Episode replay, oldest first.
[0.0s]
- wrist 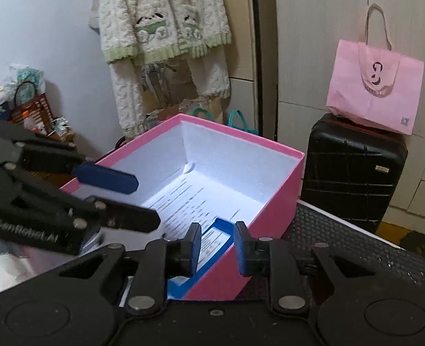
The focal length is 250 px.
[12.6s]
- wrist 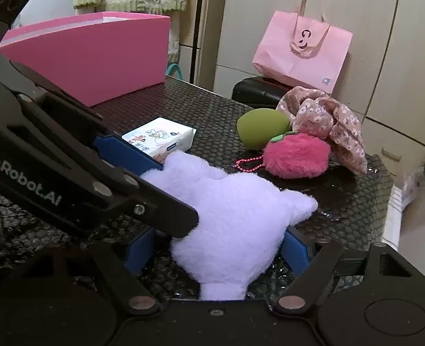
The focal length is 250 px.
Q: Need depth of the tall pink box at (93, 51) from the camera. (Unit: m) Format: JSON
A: {"value_m": 0.27}
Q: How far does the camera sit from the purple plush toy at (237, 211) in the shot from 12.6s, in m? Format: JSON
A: {"value_m": 0.14}
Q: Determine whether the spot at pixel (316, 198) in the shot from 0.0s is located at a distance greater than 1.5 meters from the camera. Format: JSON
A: {"value": false}
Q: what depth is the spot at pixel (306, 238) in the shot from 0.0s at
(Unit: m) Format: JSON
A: {"value_m": 0.32}
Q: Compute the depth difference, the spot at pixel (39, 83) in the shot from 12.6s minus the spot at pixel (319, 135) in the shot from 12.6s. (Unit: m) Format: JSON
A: {"value_m": -0.08}
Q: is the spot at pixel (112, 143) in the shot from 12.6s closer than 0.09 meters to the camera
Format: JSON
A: {"value": false}
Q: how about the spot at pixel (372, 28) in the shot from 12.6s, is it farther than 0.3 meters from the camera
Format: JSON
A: {"value": true}
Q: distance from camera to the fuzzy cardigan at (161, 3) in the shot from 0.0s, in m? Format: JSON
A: {"value_m": 0.80}
